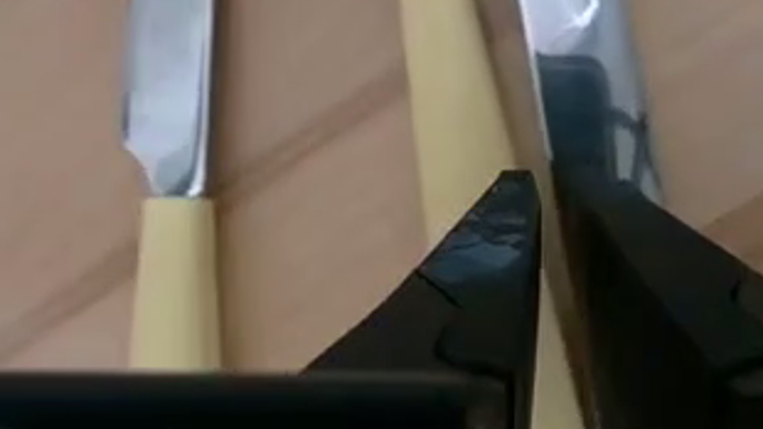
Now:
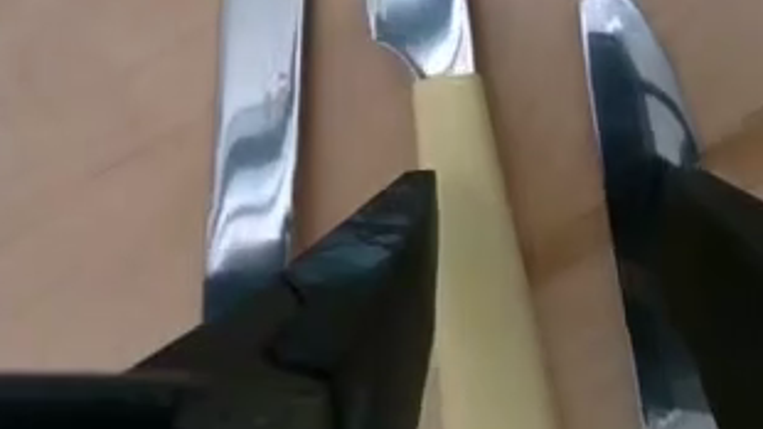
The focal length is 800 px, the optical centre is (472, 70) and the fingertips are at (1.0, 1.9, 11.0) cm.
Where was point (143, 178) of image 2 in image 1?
[58, 1]
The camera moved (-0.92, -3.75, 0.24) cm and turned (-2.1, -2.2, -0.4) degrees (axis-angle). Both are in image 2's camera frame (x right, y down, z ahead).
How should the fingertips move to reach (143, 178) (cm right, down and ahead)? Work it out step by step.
Same point in image 1: (58, 1)
Lens distortion: small
With the camera's turn undone = (58, 1) rotated by (2.1, 2.2, 0.4) degrees = (95, -30)
Parallax in y = -30 − 178 = -208 px
Pixels from centre = -30 − 70 = -100 px
Depth = (focal length × move down − pixels from centre × move ahead) ÷ parallax = (800 × (-3.75) − (-100) × 0.24) ÷ (-208) = (-3000 − (-24)) ÷ (-208) = -2976 ÷ (-208) = 14.3 cm
Right of the camera = (x − centre x) × depth ÷ focal length = (143 − 472) × 14.3 ÷ 800 = -5.9 cm
Down from the camera = (y − centre y) × depth ÷ focal length = (178 − 70) × 14.3 ÷ 800 = 1.9 cm
From the fingertips = (right, down, depth) − fingertips = (-5.9, 1.9, 14.3) − (1.0, 1.9, 11.0) = (-6.9, 0.0, 3.3) cm
Between the fingers? no
